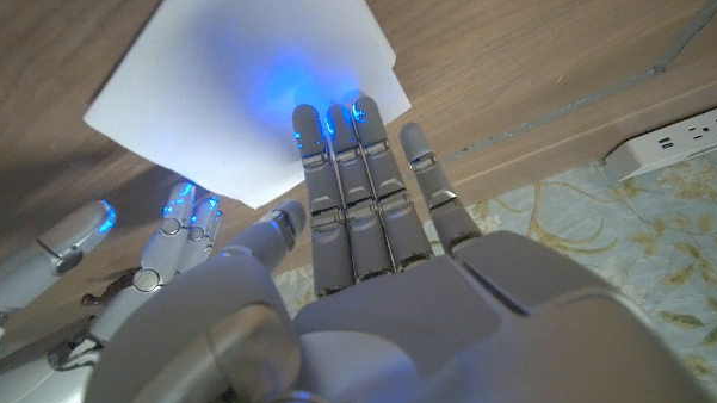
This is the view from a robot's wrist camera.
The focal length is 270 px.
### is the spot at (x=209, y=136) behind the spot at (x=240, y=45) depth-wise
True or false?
true

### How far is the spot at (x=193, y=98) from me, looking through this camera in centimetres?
14.8 centimeters

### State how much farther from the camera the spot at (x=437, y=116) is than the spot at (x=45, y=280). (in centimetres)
10.7 centimeters

